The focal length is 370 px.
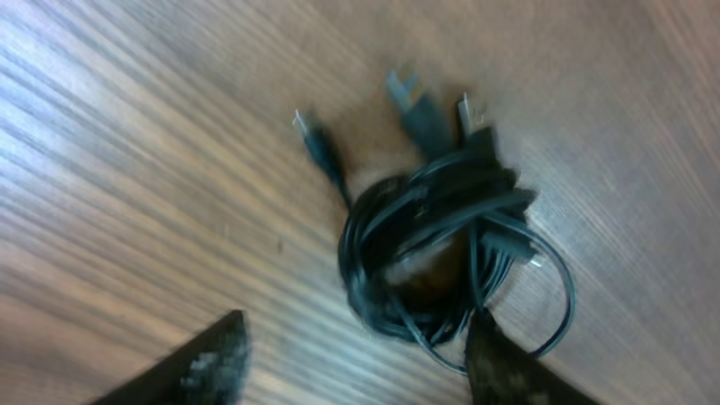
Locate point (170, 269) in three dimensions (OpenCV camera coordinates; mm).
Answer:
(-76, 26, 145)

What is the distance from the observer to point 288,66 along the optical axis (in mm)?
120

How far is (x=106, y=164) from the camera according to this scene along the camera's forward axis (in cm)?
12.4

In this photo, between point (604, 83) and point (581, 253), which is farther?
point (581, 253)

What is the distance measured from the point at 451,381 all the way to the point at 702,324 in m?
0.160

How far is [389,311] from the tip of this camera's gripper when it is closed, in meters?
0.058

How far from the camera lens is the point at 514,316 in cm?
19.0

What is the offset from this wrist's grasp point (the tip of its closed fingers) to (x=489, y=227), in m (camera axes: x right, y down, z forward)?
(0.047, -0.025, 0.034)

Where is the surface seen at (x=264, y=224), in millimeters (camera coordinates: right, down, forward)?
(-38, 8, 143)

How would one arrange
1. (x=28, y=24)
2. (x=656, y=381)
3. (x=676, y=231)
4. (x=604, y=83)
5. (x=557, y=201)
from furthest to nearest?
1. (x=656, y=381)
2. (x=676, y=231)
3. (x=557, y=201)
4. (x=604, y=83)
5. (x=28, y=24)

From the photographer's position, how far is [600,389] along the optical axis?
23.3cm

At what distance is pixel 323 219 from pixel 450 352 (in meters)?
0.106

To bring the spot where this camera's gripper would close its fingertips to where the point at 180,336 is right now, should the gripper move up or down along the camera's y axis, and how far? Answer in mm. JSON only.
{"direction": "down", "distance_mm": 25}

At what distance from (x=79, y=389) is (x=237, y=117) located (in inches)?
5.82

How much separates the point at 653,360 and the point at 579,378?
0.165 feet

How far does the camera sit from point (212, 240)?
143mm

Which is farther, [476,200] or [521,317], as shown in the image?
[521,317]

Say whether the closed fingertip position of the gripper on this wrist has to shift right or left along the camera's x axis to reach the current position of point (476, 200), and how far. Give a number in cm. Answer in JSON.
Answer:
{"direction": "right", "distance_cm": 4.0}

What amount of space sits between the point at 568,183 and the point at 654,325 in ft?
0.417

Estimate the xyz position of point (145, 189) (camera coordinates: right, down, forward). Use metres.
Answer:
(-0.077, -0.005, 0.130)

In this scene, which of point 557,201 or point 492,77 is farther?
point 557,201

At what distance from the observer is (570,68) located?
137 mm

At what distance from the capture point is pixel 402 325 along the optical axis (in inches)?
6.14

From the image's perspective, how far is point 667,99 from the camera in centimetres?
14.9

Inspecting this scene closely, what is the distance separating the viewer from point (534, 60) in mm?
133

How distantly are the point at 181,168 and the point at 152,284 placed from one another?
0.053 m

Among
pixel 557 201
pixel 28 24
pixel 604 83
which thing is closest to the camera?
pixel 28 24
